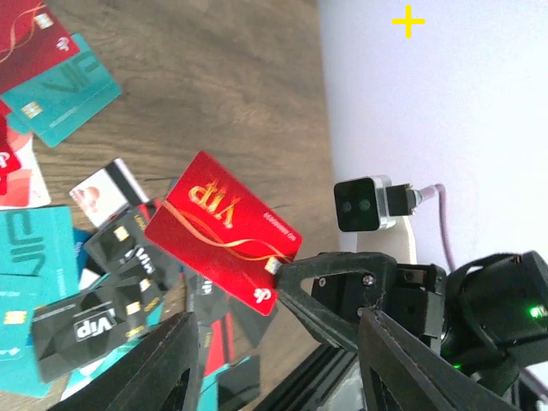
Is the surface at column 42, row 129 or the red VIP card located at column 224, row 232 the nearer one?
red VIP card located at column 224, row 232

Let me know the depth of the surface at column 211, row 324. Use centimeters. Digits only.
37.1

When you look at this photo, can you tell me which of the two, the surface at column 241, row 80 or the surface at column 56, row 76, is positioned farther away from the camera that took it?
surface at column 241, row 80

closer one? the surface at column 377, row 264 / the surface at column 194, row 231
surface at column 194, row 231

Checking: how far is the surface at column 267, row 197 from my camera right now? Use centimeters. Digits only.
47.9

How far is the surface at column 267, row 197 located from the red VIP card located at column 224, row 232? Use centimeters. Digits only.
30.4

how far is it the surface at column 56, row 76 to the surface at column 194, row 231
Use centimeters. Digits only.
19.3

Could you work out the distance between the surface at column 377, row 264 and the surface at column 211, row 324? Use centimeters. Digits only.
22.5

